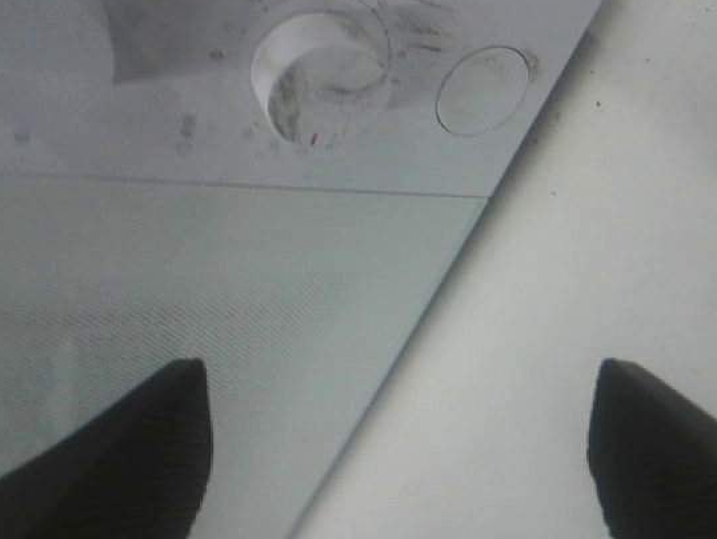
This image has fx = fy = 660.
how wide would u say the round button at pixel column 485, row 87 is About 3.5 centimetres
